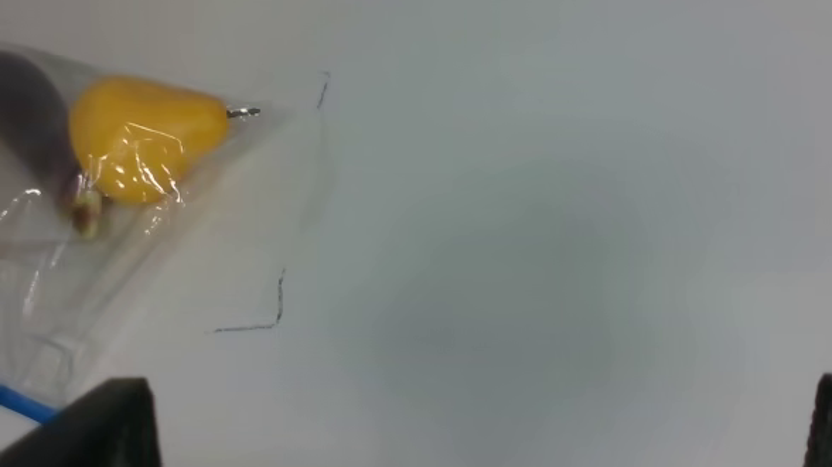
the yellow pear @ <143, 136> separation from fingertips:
426 mm
